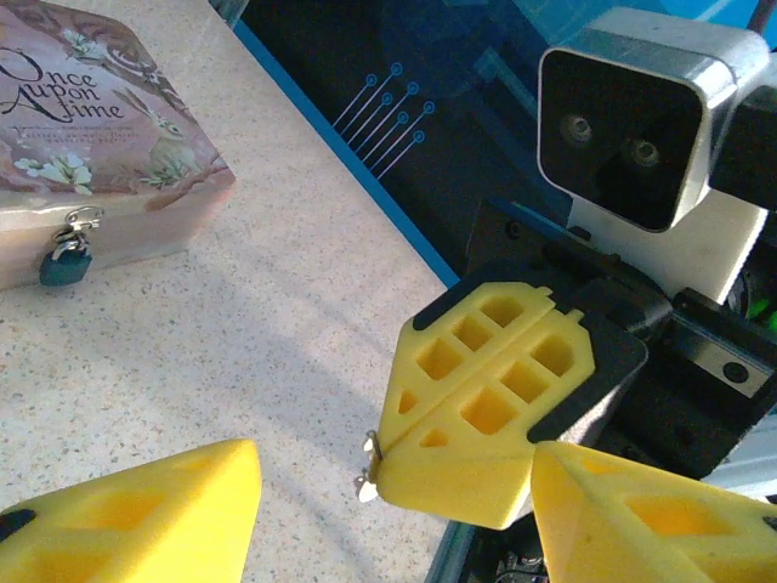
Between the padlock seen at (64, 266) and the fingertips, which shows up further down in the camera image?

the fingertips

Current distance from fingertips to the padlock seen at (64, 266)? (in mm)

about 289mm

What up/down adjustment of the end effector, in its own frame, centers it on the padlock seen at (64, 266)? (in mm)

down 47mm

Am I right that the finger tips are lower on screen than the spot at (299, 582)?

no

